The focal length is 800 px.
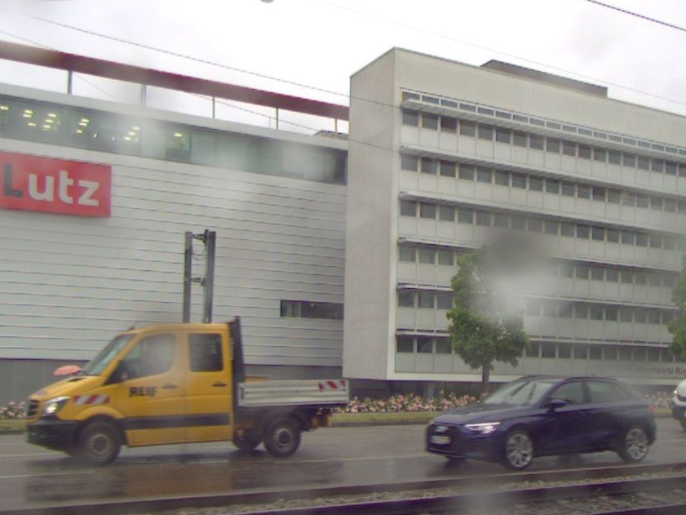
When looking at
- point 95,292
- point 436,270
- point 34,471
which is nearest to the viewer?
point 34,471

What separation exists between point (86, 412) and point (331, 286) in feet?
216

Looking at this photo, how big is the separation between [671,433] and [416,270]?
49382 millimetres

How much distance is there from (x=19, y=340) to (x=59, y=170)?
1384 centimetres

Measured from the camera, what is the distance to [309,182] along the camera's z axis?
7862 cm

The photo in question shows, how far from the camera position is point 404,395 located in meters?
31.4

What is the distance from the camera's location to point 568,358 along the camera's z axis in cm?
6975

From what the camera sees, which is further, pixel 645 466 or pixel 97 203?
pixel 97 203

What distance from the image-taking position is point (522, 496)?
931cm

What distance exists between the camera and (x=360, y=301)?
214 ft

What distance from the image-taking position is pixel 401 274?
62611 mm

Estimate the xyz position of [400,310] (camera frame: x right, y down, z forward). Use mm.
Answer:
(4437, 4012, 62359)

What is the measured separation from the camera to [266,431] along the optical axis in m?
15.7

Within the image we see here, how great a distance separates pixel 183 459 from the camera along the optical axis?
1298cm

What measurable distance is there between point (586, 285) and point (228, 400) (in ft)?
204

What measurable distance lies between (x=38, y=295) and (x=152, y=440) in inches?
2256

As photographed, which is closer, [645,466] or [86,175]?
[645,466]

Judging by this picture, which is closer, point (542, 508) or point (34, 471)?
point (542, 508)

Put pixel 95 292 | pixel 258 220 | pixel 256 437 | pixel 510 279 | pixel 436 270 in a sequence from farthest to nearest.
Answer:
pixel 258 220 → pixel 95 292 → pixel 436 270 → pixel 510 279 → pixel 256 437

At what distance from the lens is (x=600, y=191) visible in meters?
73.1

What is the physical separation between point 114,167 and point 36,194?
6.97 m

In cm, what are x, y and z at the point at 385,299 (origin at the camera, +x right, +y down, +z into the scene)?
(327, 318, 6193)

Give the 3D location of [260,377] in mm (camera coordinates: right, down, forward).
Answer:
(-1463, 2057, 14209)
